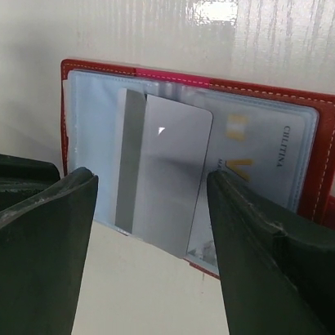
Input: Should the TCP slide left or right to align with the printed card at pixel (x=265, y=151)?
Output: Right, that's it.
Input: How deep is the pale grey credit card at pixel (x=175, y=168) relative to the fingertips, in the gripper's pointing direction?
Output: Looks like 0.013m.
